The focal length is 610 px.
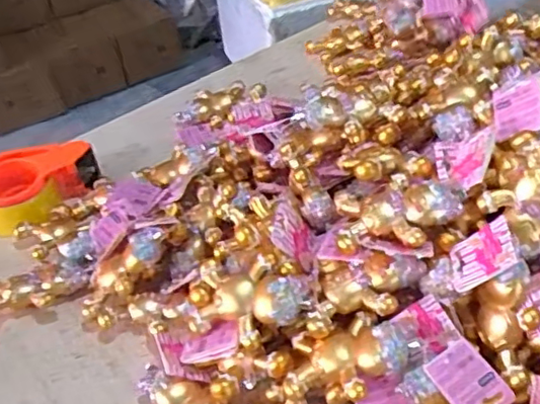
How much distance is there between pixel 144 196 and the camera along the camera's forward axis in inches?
28.71

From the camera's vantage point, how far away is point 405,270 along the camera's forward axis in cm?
51.2

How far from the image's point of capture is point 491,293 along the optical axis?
483 mm

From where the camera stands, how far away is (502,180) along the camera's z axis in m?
0.54

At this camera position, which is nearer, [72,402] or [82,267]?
[72,402]

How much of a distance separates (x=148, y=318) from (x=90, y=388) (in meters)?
0.09

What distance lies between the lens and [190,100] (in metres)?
0.97

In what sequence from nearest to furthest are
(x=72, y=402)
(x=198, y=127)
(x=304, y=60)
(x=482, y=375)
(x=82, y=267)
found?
(x=482, y=375)
(x=72, y=402)
(x=82, y=267)
(x=198, y=127)
(x=304, y=60)

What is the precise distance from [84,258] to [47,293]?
0.199ft

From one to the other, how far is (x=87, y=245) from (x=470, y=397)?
45.6 cm

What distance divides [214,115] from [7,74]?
2100mm

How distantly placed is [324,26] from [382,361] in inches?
31.78

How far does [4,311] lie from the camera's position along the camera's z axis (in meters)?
0.68

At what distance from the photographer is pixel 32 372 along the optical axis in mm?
620

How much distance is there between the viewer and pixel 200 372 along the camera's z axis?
0.56 meters

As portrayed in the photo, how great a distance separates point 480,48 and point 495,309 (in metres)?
0.37

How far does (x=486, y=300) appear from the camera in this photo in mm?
494

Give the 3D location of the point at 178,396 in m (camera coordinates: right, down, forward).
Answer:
(-0.082, 0.176, 0.553)

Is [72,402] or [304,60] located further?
[304,60]

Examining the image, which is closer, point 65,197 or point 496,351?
point 496,351

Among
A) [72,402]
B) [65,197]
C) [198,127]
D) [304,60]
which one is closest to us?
[72,402]

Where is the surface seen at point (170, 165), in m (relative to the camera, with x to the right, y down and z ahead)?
(-0.129, -0.048, 0.797)

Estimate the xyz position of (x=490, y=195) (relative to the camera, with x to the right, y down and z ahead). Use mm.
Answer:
(188, -5, 510)
